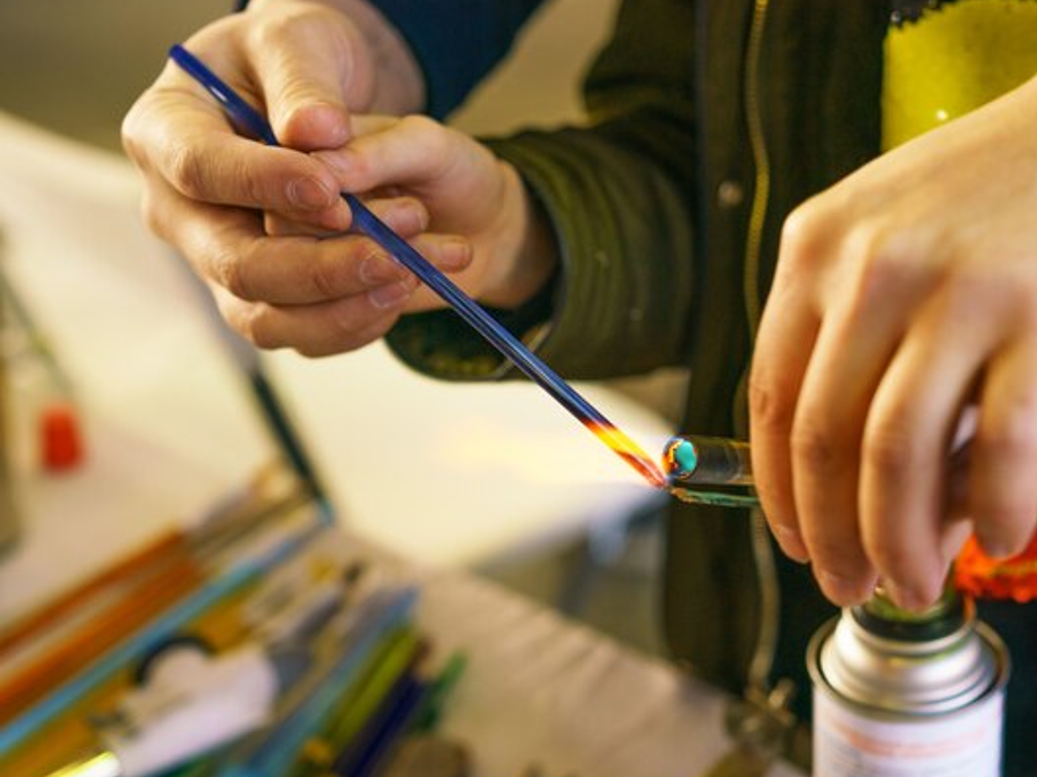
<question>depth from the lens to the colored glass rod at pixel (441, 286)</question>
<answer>It's about 62.6 cm away.</answer>
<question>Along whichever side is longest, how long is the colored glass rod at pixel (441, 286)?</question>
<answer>Approximately 23.0 cm.</answer>
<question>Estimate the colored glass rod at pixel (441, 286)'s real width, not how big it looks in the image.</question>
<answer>Roughly 0.6 cm.</answer>
